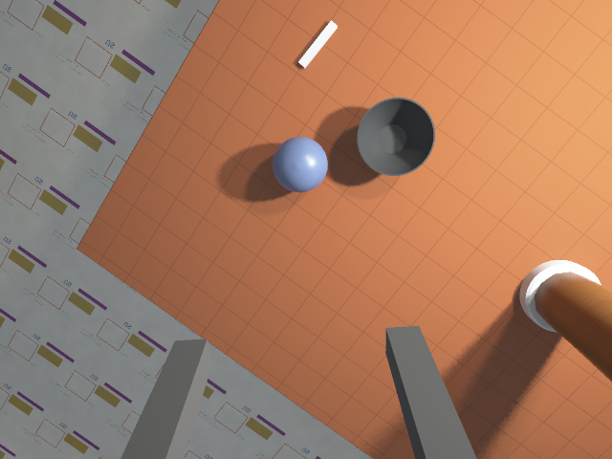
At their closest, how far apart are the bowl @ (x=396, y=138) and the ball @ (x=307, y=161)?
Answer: 39 millimeters
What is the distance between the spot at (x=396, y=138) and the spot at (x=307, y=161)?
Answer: 123 millimeters
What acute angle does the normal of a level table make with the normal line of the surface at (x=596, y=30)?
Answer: 0°
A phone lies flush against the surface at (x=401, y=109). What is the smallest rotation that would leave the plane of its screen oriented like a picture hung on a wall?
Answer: 32°
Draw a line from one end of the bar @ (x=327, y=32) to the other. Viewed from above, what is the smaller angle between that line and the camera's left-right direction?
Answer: 49°
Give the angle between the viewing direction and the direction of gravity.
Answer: 12°
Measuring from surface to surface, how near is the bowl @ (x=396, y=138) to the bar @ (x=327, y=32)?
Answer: 102 millimeters
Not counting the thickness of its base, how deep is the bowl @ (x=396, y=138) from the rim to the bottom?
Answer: 40 millimeters
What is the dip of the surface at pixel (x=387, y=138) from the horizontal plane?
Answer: 0°
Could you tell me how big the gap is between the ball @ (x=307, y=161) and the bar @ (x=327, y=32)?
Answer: 87 millimeters
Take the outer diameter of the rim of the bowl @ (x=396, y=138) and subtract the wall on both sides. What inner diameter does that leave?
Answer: 84 millimeters
